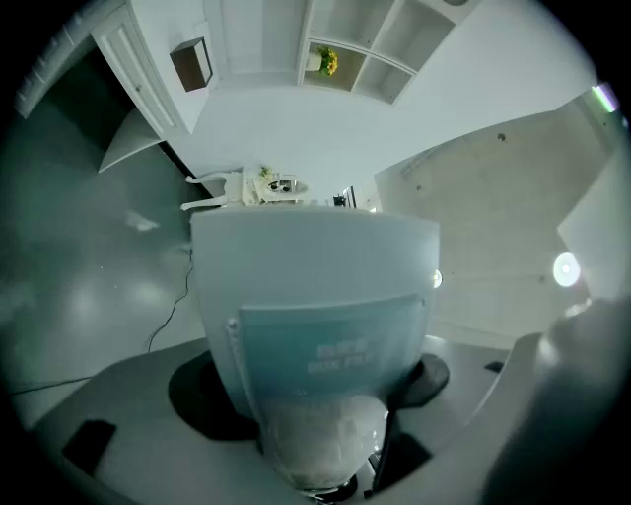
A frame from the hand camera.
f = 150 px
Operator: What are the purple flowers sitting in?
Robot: The flowers are yellow, not purple, and they sit in a pale pot.
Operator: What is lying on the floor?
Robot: a thin dark cable on the floor
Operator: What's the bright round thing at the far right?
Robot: a ceiling light
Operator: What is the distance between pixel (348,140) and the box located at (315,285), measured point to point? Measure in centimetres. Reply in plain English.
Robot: I get 175 centimeters.
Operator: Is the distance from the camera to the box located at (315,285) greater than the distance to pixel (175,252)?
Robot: no
